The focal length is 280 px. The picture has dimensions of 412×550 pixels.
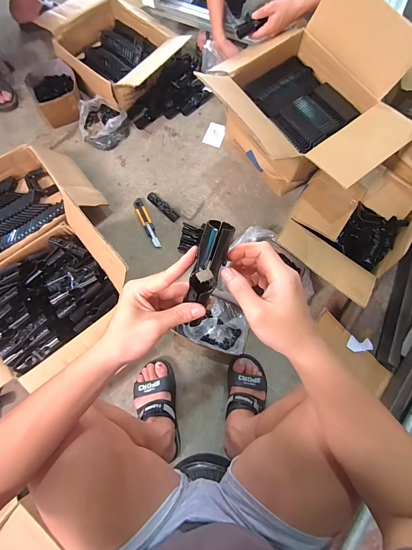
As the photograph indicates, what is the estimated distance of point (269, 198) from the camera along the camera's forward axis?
0.977 metres

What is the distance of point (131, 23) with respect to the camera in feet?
3.388

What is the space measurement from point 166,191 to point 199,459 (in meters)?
0.807

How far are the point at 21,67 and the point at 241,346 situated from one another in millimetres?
1344

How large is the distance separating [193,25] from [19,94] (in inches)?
28.49

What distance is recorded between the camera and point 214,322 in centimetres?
73.7

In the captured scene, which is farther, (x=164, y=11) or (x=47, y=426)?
(x=164, y=11)

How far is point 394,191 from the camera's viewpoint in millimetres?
819

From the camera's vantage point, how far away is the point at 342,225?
30.07 inches

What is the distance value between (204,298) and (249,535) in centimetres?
33.1

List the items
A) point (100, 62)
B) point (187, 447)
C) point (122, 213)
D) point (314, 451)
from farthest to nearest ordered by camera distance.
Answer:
point (100, 62)
point (122, 213)
point (187, 447)
point (314, 451)

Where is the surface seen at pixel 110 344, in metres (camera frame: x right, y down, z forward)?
(-0.107, 0.078, 0.312)

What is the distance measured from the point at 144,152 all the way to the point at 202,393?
0.824 meters

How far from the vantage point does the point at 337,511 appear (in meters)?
0.388

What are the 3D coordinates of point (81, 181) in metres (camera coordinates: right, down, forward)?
(-0.395, -0.294, 0.887)

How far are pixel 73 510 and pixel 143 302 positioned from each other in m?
0.304

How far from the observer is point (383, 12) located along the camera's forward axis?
65.6 centimetres

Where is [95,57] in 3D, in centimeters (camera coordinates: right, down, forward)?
(-41.6, -81.8, 105.5)

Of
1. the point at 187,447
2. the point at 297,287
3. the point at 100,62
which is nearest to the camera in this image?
the point at 297,287

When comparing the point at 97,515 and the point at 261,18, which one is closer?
the point at 97,515

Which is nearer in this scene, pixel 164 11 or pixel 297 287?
pixel 297 287

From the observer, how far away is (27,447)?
0.999 feet

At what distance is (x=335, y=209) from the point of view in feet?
2.550
